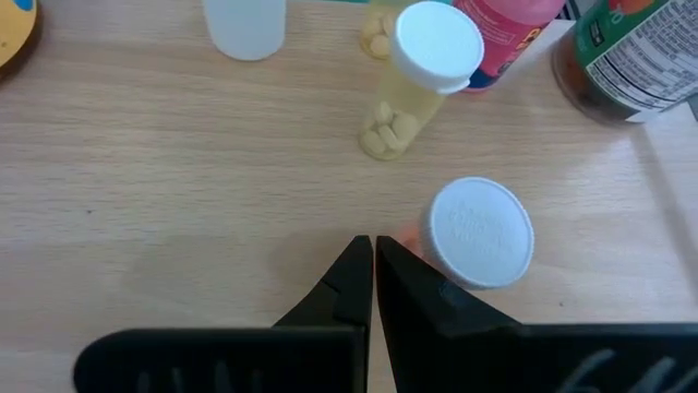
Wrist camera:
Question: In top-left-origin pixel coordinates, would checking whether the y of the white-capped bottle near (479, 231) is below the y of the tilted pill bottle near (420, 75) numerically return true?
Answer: no

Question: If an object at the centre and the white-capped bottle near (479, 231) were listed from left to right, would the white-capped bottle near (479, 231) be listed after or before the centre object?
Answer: after

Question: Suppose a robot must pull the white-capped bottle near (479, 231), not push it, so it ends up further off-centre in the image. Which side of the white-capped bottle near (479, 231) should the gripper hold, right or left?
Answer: right

